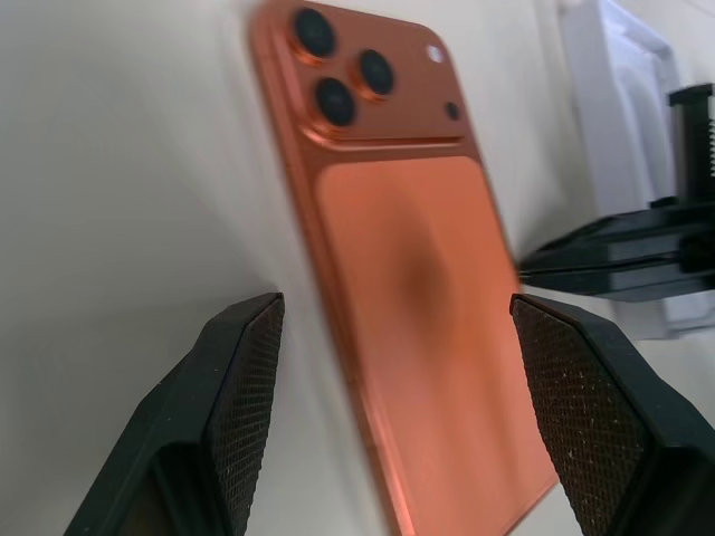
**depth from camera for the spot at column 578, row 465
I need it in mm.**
Its depth is about 73mm.

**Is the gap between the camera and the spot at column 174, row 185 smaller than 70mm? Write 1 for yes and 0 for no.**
0

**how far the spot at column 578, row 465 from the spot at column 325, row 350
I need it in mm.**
It comes to 58mm.

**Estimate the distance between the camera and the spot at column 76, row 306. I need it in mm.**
It's 80mm away.

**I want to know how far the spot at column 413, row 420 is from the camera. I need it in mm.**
109mm.

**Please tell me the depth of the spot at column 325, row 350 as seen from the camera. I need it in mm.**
Maybe 107mm.

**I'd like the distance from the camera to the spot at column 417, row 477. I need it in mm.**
About 107mm from the camera.

